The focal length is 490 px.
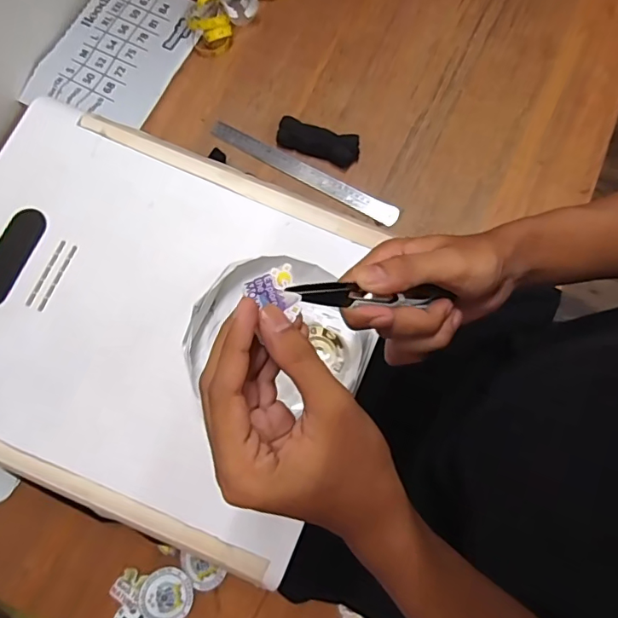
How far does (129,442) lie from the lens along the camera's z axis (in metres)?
0.544

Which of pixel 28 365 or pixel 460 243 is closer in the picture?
pixel 460 243

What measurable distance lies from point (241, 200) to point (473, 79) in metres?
0.477

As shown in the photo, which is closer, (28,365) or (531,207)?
(28,365)

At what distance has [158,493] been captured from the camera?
534 millimetres

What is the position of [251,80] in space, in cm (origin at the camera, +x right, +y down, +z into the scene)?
(-9.4, -37.5, 79.8)

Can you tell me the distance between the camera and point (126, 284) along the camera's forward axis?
0.575 m

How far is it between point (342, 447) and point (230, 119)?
0.668m

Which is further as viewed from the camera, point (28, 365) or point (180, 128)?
point (180, 128)

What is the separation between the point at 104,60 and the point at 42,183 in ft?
1.161

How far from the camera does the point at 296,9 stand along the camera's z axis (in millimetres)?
837

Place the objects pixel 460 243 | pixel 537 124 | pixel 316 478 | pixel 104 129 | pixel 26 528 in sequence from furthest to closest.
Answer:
pixel 537 124 → pixel 26 528 → pixel 104 129 → pixel 460 243 → pixel 316 478

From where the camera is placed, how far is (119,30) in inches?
33.02

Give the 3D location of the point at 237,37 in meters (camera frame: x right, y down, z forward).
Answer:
(-0.118, -0.454, 0.810)

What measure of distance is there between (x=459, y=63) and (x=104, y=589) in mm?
945

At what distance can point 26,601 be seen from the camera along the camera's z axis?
66.5cm

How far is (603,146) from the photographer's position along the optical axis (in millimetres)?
771

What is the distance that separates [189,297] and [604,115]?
0.726 metres

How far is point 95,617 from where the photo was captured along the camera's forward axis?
0.669 m

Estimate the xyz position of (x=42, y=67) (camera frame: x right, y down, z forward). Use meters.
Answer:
(-0.440, -0.400, 0.823)

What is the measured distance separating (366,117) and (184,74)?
31.2 centimetres

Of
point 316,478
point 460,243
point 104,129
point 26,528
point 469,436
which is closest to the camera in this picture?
point 316,478

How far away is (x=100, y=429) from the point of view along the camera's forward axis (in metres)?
0.545
